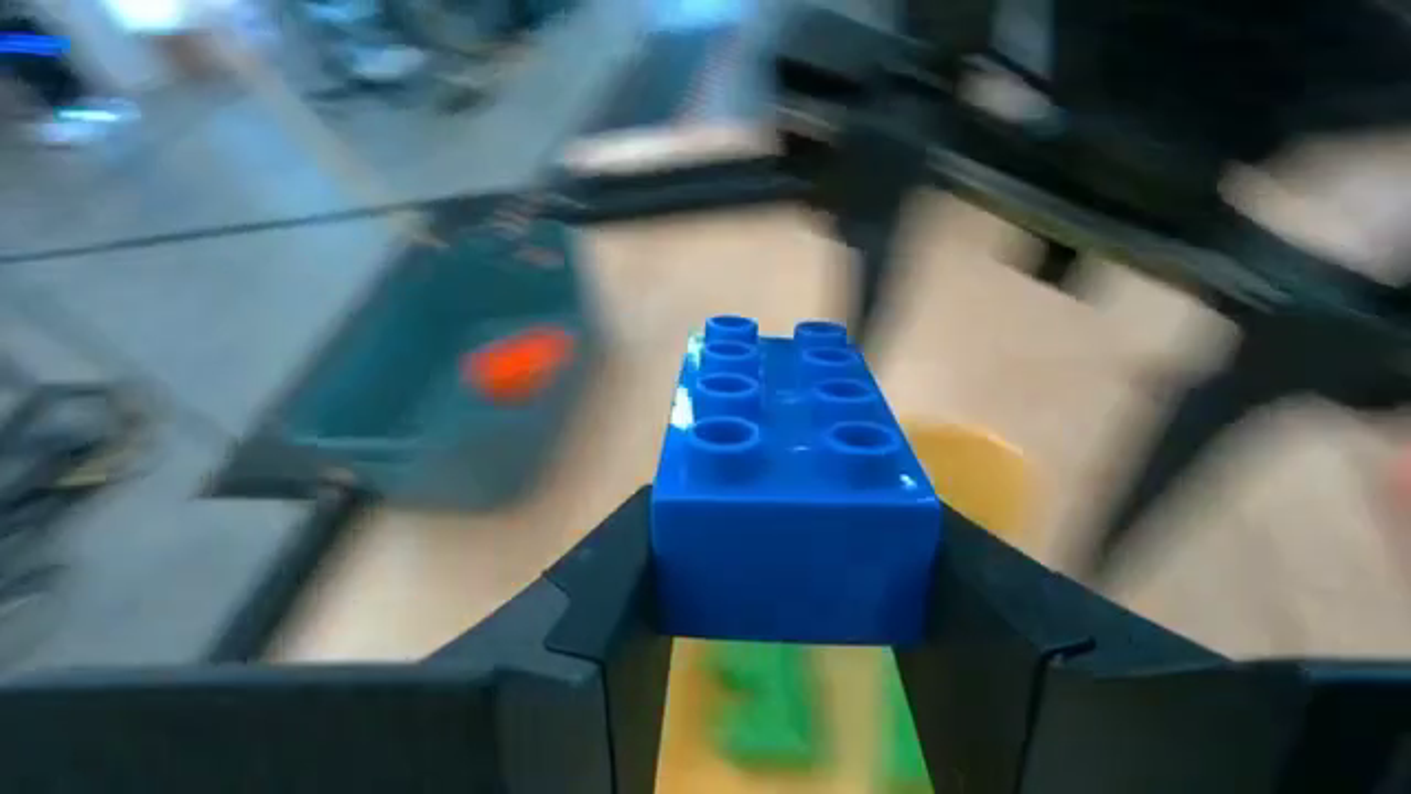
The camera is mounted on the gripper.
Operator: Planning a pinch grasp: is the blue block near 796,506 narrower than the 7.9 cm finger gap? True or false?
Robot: True
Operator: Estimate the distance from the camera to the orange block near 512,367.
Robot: Approx. 49.1 cm
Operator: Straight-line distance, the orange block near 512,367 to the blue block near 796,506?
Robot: Approx. 43.6 cm
